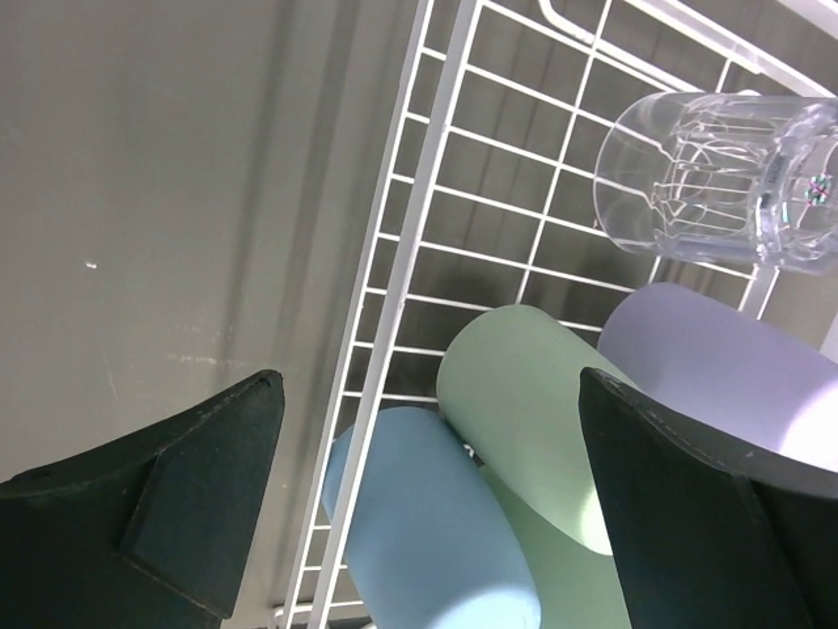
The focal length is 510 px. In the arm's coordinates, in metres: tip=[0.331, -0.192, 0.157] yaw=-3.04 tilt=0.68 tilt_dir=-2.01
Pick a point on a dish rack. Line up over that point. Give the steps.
Dish rack: pixel (485, 223)
Where the gripper would land: (393, 344)
Offset right in the picture ≈ 0.090 m
Offset up in the picture ≈ 0.026 m
Picture right, in the arm's axes = (cos(yaw), sin(yaw)) = (cos(-3.04), sin(-3.04)) = (-0.995, -0.101)
Picture up, in the arm's axes = (-sin(yaw), cos(yaw)) = (0.101, -0.995)
Move = offset right × picture right + offset up × picture up = 0.090 × (-0.995, -0.101) + 0.026 × (0.101, -0.995) = (-0.087, -0.035) m
Target = tip + move = (0.331, -0.192) + (-0.087, -0.035) = (0.244, -0.227) m
Length of the move = √((-0.087)² + (-0.035)²) = 0.094 m
Lined up before the move (within 0.02 m)? 0.094 ≥ 0.02, so no
